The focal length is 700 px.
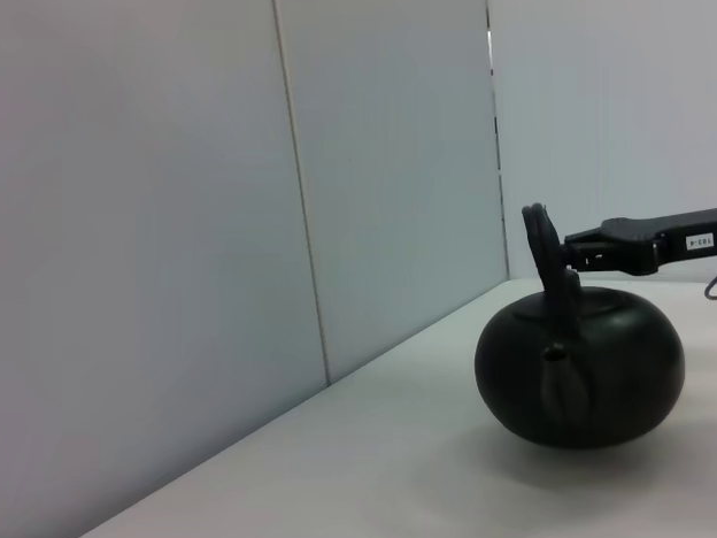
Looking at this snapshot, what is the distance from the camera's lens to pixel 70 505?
1.543ft

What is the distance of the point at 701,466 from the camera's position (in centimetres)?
44.8

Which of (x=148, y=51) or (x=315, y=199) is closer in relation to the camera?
(x=148, y=51)

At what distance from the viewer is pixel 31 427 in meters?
0.447

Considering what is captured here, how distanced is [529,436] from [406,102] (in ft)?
1.410

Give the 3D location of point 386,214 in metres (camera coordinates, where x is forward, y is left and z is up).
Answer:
(0.741, -0.030, 0.058)

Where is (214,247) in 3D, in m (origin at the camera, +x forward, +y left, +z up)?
(0.557, 0.115, 0.017)

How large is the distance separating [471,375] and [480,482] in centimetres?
19.3

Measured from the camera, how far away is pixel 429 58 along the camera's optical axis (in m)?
0.797

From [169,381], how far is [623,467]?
0.325m

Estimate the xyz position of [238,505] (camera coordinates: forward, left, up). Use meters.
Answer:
(0.476, 0.081, -0.160)

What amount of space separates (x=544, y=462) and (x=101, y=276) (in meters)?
0.327

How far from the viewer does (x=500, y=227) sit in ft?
3.130

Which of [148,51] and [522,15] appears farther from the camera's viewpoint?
[522,15]

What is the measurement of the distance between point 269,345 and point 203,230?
0.123 metres

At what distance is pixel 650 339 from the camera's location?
0.429 meters

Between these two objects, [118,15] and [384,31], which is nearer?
[118,15]

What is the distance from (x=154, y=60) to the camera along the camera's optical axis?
50.8cm

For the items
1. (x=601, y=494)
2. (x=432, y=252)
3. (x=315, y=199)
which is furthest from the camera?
(x=432, y=252)

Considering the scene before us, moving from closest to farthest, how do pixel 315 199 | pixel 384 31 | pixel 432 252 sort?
pixel 315 199, pixel 384 31, pixel 432 252

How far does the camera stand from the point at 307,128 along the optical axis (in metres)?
0.638

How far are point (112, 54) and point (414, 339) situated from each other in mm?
437

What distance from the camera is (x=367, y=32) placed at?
0.706 metres
